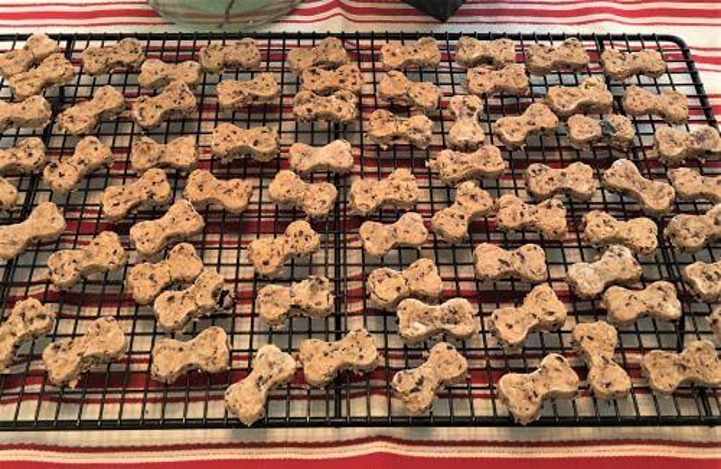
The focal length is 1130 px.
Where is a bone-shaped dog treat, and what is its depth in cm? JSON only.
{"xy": [84, 351], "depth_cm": 62.8}
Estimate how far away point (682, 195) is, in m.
0.71
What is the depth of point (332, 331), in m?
0.65
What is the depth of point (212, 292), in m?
0.65
